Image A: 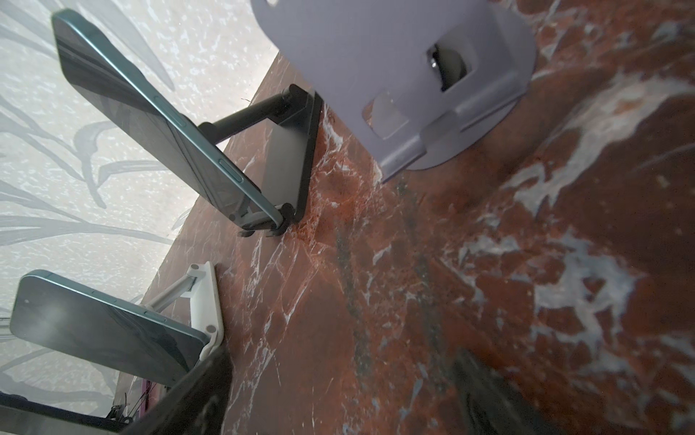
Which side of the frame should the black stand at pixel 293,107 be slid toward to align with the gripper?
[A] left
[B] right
[B] right
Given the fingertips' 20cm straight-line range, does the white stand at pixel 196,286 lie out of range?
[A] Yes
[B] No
[A] Yes
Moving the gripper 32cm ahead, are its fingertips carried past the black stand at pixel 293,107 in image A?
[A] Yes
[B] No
[A] Yes
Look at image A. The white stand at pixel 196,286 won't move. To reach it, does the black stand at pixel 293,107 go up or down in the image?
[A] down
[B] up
[A] down
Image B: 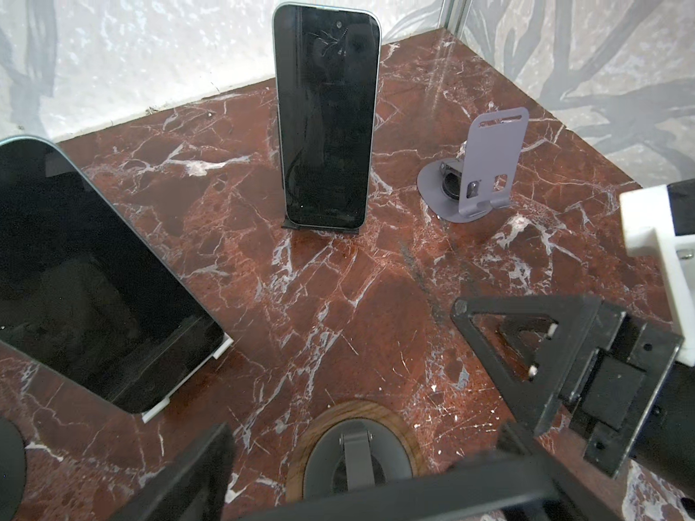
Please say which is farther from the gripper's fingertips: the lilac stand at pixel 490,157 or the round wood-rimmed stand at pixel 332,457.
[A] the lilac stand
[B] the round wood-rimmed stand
[A] the lilac stand
